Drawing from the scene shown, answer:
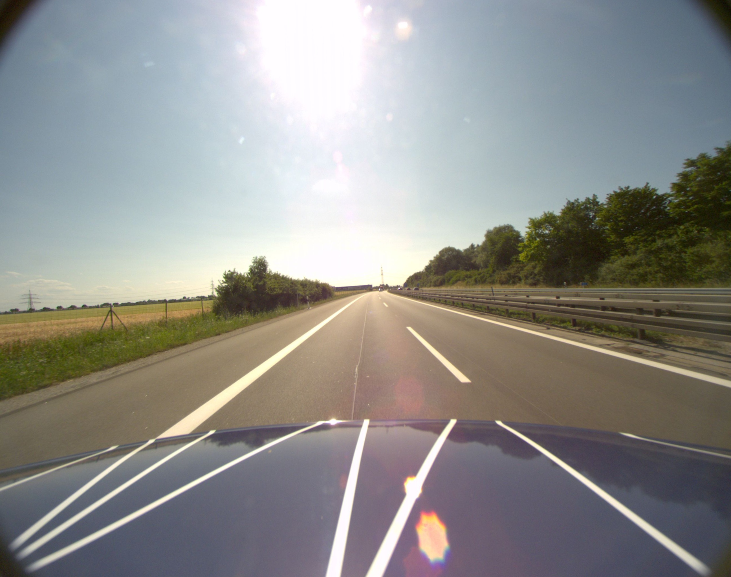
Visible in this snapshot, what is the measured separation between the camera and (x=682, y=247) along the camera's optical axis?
20152 mm

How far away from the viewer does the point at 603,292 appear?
70.7 feet

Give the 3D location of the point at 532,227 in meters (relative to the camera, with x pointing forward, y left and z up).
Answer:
(35.78, -23.03, 8.90)

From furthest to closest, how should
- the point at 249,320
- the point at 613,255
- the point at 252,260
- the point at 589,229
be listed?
the point at 589,229, the point at 613,255, the point at 252,260, the point at 249,320

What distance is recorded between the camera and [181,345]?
847 cm

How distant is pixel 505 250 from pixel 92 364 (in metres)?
59.3

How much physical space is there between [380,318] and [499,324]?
599 centimetres

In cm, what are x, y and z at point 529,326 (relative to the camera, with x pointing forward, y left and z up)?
(1006, -638, -137)

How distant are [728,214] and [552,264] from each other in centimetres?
1743

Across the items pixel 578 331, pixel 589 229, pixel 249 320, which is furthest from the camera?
pixel 589 229

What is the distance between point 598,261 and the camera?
30725 millimetres

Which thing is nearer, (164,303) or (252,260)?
(164,303)

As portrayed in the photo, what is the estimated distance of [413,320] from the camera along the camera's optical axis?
1288cm

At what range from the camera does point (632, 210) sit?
944 inches

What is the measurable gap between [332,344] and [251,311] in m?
13.0

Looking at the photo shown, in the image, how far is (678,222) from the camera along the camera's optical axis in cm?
2212

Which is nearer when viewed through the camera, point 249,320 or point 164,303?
point 164,303

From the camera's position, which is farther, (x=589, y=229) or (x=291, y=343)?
(x=589, y=229)

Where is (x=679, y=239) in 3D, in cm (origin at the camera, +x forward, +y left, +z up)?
(2048, -2496, 417)

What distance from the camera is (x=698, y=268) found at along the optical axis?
18.9m

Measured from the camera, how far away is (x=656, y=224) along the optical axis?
23.2 m

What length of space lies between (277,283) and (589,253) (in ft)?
117

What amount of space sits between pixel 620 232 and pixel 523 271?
64.5 feet
